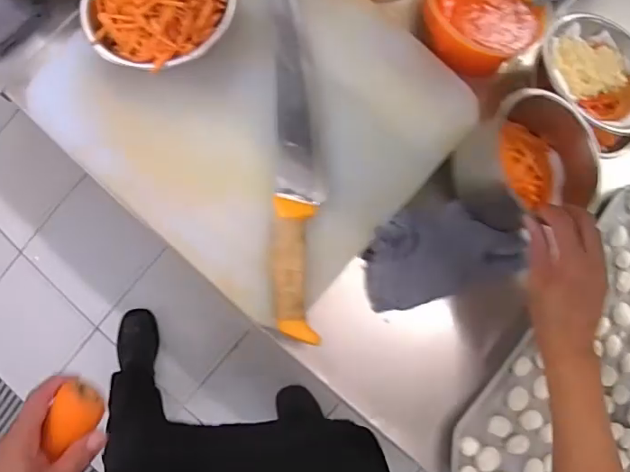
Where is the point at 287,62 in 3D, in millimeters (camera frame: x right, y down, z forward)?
(-28, -181, 559)

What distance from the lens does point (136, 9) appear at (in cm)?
48.3

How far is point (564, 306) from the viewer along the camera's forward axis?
451 mm

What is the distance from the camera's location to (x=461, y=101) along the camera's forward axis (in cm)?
58.0

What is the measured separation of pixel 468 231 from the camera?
56.7 centimetres

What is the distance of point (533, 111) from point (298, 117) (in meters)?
0.251

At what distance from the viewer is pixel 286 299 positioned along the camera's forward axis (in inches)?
20.49

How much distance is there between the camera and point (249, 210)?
54.5 cm

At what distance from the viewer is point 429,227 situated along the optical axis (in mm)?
554

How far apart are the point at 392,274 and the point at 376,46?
245 millimetres

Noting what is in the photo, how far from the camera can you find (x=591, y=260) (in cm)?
45.4

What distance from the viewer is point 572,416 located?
0.429 meters

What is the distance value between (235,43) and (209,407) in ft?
3.218

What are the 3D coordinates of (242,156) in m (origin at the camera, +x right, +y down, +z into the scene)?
(-0.072, -0.080, 0.551)

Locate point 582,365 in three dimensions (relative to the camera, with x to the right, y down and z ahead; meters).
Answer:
(0.239, 0.110, 0.443)

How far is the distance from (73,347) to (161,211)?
37.40 inches
